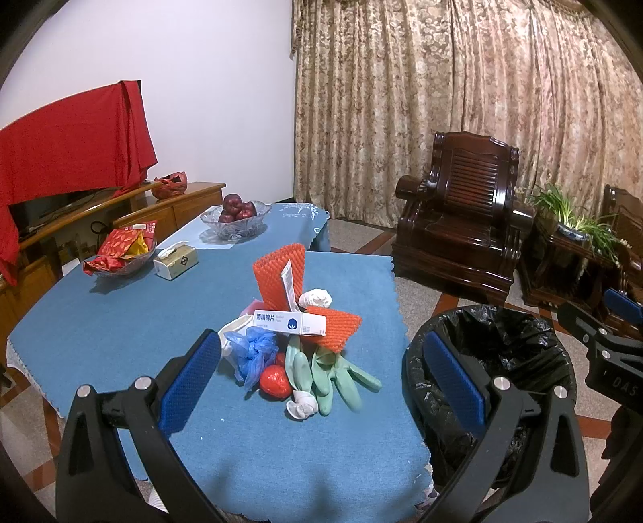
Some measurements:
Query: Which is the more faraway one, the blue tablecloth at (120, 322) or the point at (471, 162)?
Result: The point at (471, 162)
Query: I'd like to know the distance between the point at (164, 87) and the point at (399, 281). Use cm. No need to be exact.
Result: 220 cm
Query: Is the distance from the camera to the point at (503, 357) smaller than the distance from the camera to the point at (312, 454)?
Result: No
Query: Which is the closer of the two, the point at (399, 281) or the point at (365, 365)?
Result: The point at (365, 365)
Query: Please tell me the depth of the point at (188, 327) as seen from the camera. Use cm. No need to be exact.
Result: 45 cm
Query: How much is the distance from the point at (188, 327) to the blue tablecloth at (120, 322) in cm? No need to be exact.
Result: 21 cm
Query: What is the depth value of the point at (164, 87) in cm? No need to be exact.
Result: 119 cm
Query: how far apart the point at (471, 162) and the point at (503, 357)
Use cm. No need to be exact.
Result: 166 cm
